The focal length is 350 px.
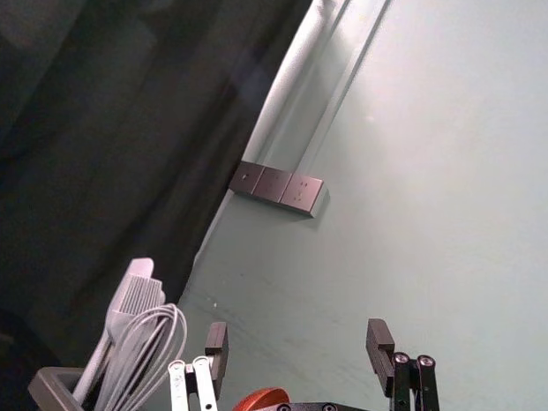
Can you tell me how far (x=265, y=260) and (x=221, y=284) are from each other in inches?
5.16

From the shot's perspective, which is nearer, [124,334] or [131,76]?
[124,334]

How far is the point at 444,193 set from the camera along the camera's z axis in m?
0.730

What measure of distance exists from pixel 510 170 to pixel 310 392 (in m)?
0.600

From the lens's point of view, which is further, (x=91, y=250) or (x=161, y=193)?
(x=161, y=193)

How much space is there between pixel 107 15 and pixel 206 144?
349mm

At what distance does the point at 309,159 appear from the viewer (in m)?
0.916

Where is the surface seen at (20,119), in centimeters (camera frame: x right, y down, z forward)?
(-47.5, -16.2, 64.5)

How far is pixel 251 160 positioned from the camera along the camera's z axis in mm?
982

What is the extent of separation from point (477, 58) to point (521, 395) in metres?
0.718

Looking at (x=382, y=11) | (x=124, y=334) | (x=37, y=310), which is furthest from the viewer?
(x=382, y=11)

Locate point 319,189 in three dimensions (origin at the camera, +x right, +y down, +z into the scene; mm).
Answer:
(106, -39, 820)

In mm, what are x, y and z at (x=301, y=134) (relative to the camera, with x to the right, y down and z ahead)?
(76, -197, 964)

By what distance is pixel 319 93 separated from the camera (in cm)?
99.4

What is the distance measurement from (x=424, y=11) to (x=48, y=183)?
1.035 metres

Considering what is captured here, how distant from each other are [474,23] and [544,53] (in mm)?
187

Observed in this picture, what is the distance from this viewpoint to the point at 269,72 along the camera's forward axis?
1.013 meters

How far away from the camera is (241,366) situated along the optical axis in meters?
0.765

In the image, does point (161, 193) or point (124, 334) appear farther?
point (161, 193)

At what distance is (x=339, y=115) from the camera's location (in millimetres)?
931

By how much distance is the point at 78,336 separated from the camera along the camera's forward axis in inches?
31.63

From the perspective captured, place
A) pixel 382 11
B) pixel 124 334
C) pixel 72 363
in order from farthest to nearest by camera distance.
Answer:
pixel 382 11 > pixel 72 363 > pixel 124 334

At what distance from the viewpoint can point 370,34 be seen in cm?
99.9
